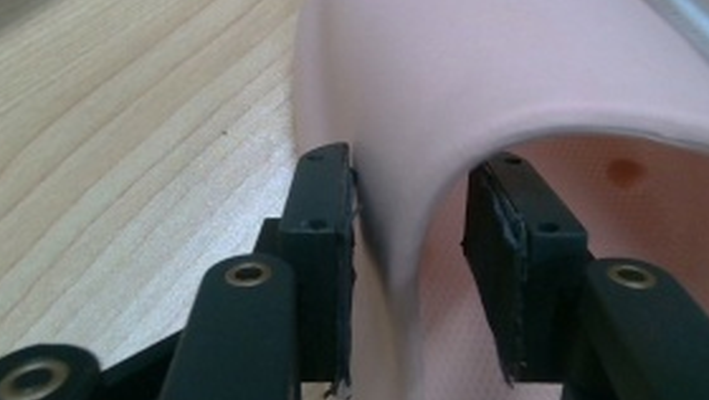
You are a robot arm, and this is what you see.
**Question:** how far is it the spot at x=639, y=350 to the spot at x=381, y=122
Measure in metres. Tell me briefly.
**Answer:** About 0.049m apart.

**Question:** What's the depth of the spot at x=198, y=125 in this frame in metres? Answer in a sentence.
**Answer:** That's 0.160m.

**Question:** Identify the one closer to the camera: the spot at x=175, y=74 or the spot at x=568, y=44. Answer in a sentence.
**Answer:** Pretty sure it's the spot at x=568, y=44.

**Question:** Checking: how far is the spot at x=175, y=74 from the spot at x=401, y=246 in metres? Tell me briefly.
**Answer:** 0.114m

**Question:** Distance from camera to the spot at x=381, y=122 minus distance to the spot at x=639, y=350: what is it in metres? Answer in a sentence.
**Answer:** The gap is 0.029m.

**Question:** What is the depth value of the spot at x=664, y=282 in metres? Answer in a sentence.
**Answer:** The depth is 0.071m.

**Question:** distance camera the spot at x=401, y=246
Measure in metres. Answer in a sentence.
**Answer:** It's about 0.080m away.

